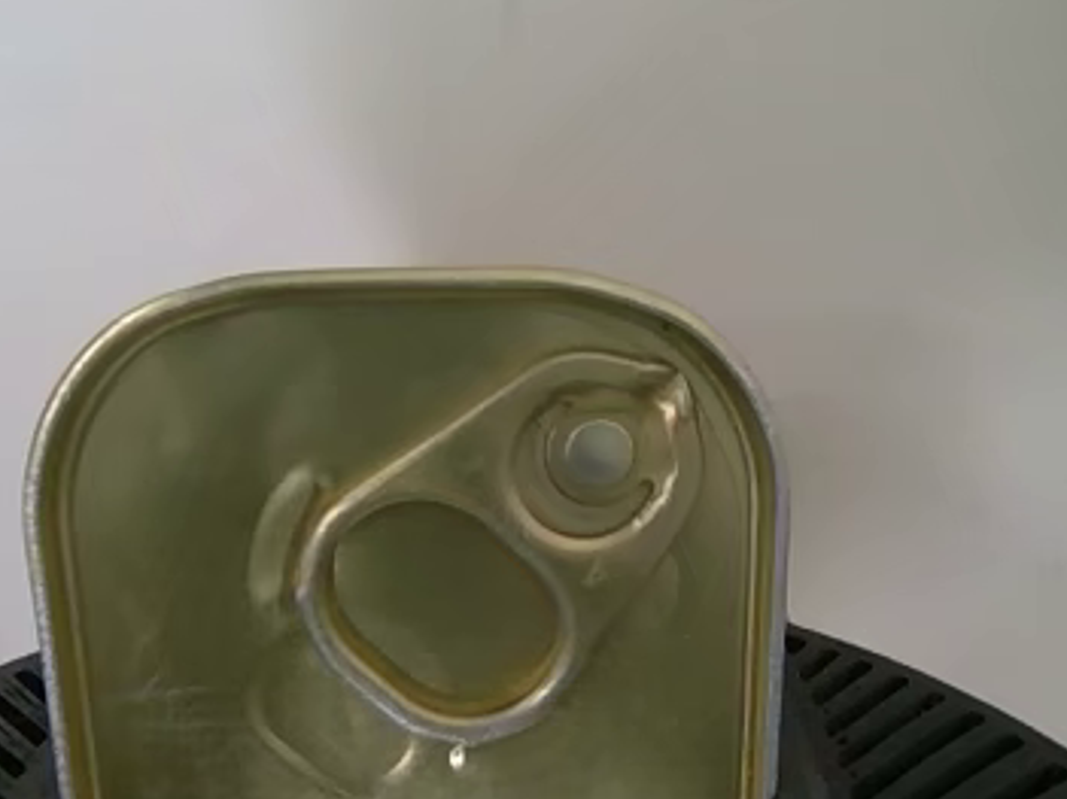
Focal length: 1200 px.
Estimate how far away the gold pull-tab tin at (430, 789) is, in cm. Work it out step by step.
Actual size: about 5.2 cm
Opposite edges: (65, 789), (767, 789)
Size in the image = 767 - 65 = 702 px
Distance from the camera = focal length * actual size / size in the image = 1200 * 5.2 / 702 = 8.9 cm
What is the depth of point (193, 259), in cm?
18.9
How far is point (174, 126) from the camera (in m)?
0.182
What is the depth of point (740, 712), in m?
0.091
